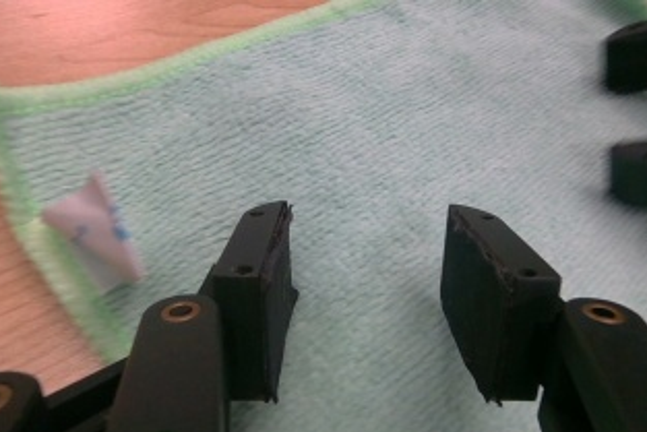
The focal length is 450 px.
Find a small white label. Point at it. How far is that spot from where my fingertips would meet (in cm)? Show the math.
Where the fingertips would meet: at (358, 228), depth ≈ 10.8 cm
Small white label: at (96, 230), depth ≈ 10.3 cm
Forward = object depth - fingertip depth = 10.3 - 10.8 = -0.5 cm
Right of the fingertips ≈ -6.1 cm
Down from the fingertips ≈ 0.1 cm
Distance = √(forward² + right² + down²) = √((-0.5)² + (-6.1)² + 0.1²) = 6.1 cm
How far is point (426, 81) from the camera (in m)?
0.157
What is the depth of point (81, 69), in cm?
12.7
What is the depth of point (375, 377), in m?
0.105
